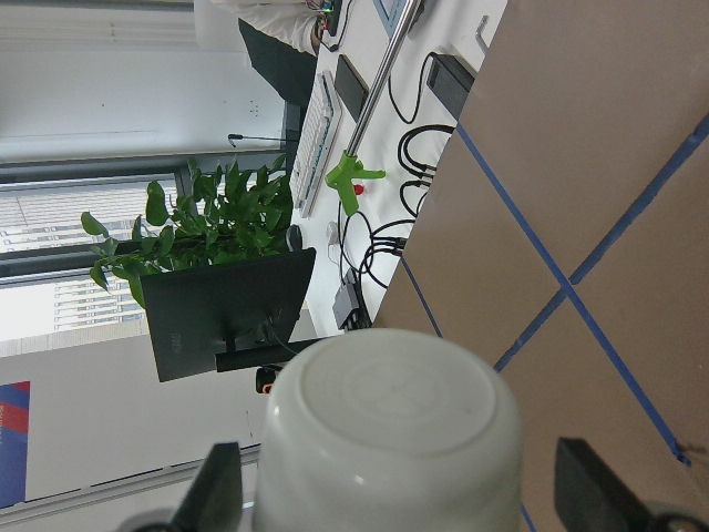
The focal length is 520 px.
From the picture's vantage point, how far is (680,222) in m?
0.360

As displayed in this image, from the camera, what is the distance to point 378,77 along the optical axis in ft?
2.584

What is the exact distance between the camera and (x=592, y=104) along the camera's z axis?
0.417 meters

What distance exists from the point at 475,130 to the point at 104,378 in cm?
234.9

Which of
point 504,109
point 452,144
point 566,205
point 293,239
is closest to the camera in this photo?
point 566,205

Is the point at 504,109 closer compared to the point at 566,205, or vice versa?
the point at 566,205

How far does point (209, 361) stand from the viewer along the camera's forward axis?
1.211 m

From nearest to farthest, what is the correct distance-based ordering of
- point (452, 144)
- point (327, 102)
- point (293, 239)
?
point (452, 144), point (327, 102), point (293, 239)

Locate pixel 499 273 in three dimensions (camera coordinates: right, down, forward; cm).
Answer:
(15.5, 0.8, 56.2)

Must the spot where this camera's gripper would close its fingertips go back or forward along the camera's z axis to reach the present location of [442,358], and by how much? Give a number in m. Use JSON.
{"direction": "back", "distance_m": 0.044}

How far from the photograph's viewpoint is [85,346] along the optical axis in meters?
2.489

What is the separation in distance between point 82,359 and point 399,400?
2.711 m

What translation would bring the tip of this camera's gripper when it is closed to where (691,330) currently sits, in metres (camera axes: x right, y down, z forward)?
(0.225, -0.012, 0.203)

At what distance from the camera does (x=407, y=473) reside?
0.312 ft

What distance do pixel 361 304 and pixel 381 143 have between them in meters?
0.359

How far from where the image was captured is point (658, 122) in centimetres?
36.6

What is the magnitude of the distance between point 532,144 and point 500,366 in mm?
248

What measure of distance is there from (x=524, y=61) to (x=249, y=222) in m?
2.589

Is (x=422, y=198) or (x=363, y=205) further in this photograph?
(x=363, y=205)

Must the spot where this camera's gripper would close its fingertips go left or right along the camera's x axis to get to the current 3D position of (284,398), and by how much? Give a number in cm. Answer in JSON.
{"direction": "left", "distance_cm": 2.7}

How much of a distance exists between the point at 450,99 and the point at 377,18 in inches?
12.97

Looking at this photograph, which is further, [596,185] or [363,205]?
[363,205]

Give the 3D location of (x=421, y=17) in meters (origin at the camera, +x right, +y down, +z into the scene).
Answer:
(0.098, -0.376, 0.778)

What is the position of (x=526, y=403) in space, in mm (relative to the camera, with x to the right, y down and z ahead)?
(181, 147, 549)

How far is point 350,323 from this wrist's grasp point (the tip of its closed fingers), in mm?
1030

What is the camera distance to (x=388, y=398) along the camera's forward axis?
10.6 centimetres

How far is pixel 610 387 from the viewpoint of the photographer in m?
0.440
